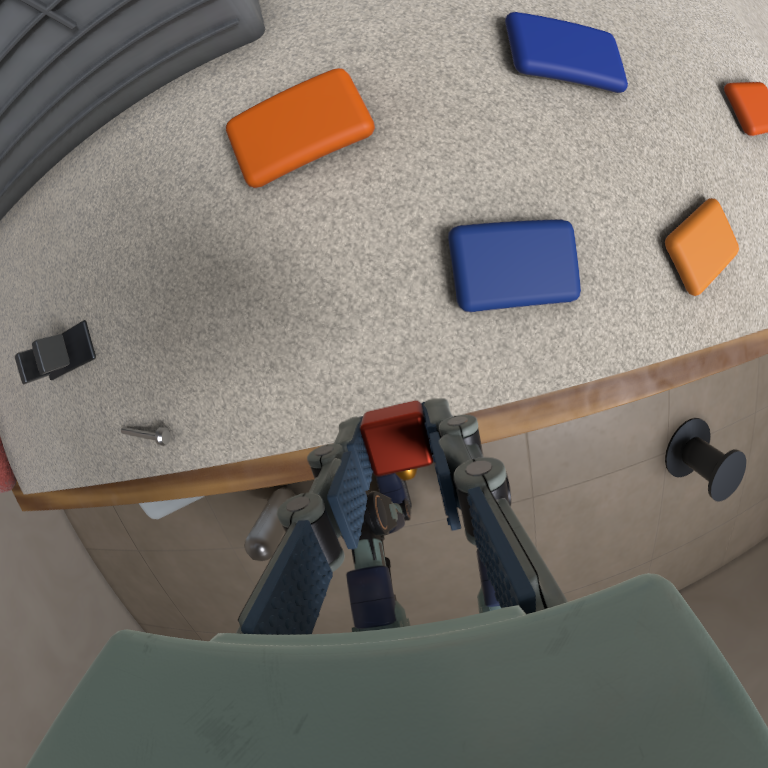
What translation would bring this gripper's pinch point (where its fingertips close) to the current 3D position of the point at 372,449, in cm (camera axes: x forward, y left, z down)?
(0.0, 1.2, 0.1)

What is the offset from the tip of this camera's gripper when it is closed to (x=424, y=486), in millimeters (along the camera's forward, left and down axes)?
(1042, -130, 316)

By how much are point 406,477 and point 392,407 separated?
35 mm

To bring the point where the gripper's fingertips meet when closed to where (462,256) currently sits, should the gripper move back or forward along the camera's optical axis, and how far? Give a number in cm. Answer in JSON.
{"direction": "forward", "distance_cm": 12.7}

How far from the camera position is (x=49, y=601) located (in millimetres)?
1082

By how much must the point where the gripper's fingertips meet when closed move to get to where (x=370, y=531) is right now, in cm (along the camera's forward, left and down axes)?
(55.2, 3.4, 27.4)

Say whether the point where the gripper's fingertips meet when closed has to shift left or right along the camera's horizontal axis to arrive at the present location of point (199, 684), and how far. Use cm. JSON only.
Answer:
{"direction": "left", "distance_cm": 3.2}

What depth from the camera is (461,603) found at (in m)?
1.36

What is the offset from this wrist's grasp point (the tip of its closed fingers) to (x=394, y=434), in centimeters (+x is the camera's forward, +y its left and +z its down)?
(-0.2, 0.1, -0.7)

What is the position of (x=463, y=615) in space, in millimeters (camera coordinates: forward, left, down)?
(1380, -349, 1017)

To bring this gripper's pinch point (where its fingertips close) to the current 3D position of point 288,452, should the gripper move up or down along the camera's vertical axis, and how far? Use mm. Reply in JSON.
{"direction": "down", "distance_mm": 44}

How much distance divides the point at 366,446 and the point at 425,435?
0.03 m

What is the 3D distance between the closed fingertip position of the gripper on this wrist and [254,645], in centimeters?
12.8

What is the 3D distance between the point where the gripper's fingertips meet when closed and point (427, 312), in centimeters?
19.0

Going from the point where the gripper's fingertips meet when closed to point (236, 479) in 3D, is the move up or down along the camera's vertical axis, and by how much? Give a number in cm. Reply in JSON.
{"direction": "down", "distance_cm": 8.1}

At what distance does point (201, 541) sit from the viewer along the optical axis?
4.414ft

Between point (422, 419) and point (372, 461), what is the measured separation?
31mm

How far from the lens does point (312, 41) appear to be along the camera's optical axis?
25.8 centimetres

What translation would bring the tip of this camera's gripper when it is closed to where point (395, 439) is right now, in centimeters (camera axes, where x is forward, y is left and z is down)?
(-0.2, 0.1, -0.4)

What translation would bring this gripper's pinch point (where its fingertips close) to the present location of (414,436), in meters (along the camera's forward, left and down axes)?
(-0.002, -0.008, -0.006)
